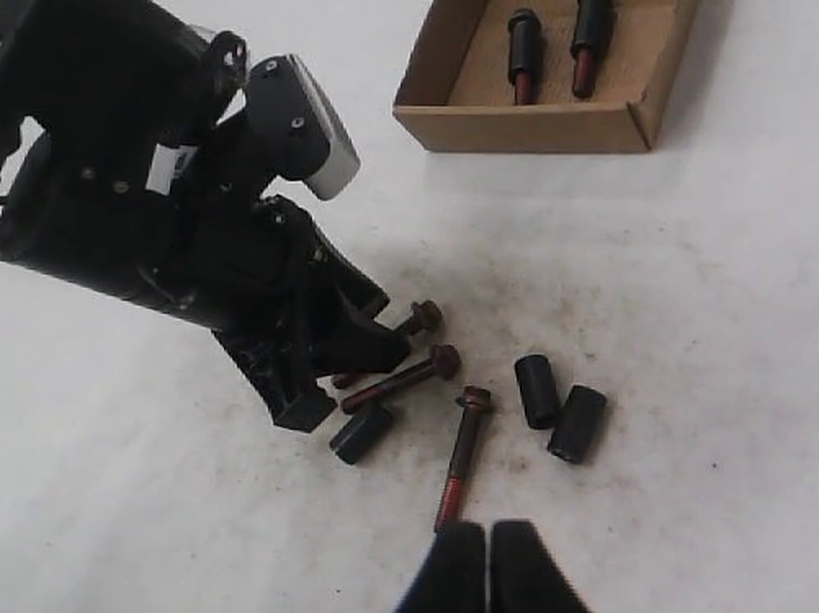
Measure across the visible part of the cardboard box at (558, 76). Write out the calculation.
Actual span: about 16.2 cm
Edge pixels: (406, 76), (674, 76)
Span in the image = 674 - 406 = 268 px
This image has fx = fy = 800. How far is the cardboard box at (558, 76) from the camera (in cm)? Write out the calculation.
Distance = focal length * actual span / span in the image = 800 * 16.2 / 268 = 48.4 cm
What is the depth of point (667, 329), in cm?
38.6
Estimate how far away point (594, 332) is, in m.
0.404
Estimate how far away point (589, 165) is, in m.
0.449
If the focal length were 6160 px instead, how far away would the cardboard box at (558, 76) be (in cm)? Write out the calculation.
Distance = focal length * actual span / span in the image = 6160 * 16.2 / 268 = 372.4 cm
